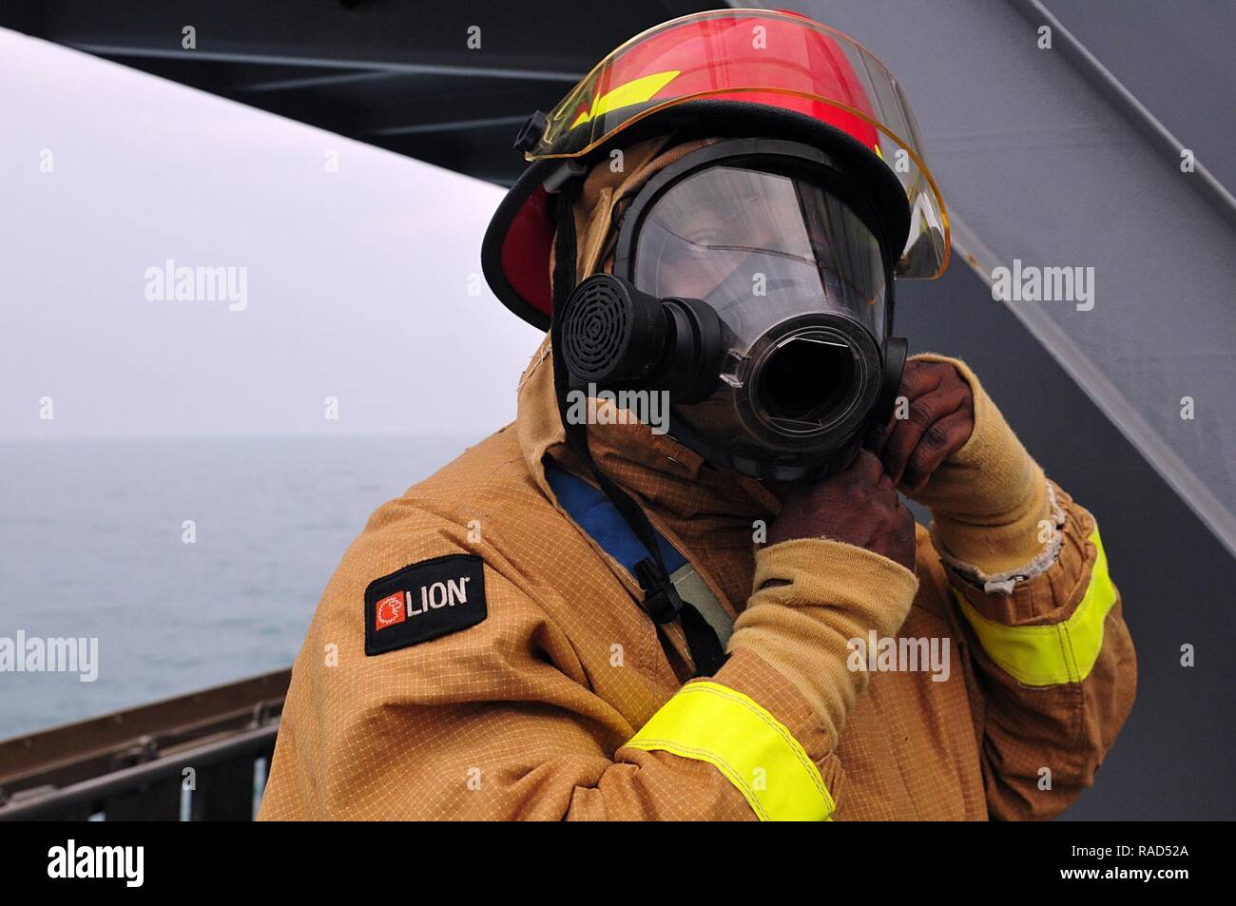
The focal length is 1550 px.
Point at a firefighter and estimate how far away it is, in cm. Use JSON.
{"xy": [717, 505], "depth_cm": 105.5}
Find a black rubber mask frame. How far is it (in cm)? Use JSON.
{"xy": [857, 205], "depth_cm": 105.4}
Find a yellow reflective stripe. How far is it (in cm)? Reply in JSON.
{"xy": [741, 750], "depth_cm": 89.9}
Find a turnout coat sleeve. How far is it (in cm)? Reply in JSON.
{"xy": [491, 701], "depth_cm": 92.9}
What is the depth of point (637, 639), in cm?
100.3
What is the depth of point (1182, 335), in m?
1.264
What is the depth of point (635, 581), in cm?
100.7
